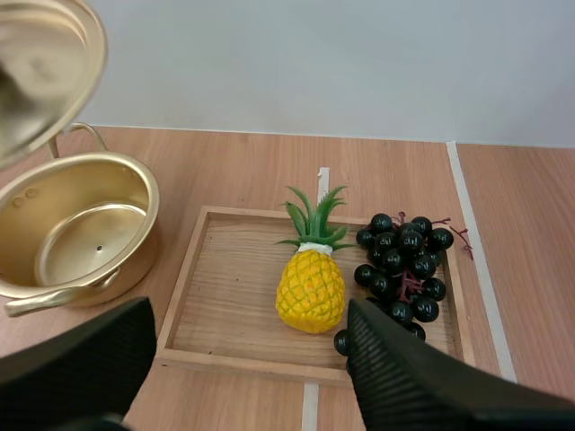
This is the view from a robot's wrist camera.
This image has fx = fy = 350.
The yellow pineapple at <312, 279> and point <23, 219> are 300 mm apart.
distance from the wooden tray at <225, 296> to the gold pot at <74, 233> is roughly 193 mm
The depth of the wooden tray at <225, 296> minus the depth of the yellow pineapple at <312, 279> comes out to 56 mm.
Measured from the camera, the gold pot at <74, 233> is 380 mm away.
